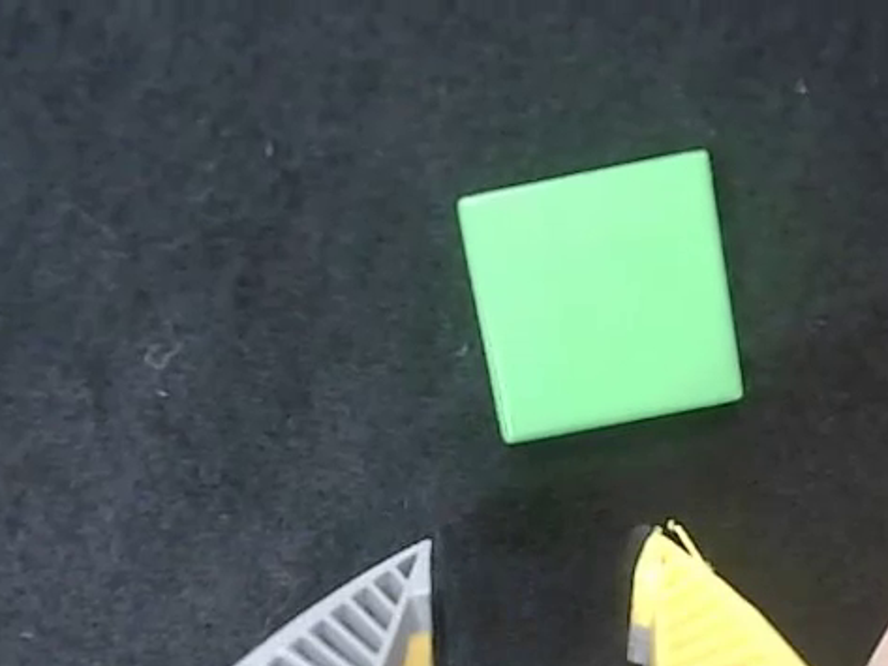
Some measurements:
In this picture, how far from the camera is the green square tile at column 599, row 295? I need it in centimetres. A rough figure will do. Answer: 12 centimetres
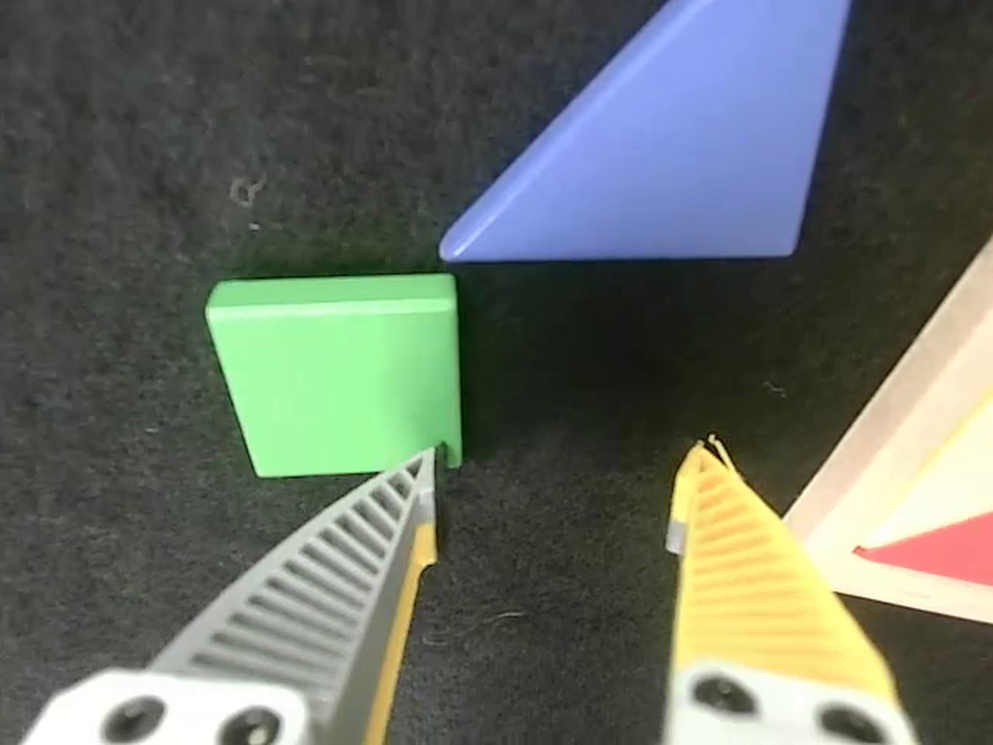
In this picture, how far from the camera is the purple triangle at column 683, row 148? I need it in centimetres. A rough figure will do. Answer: 9 centimetres
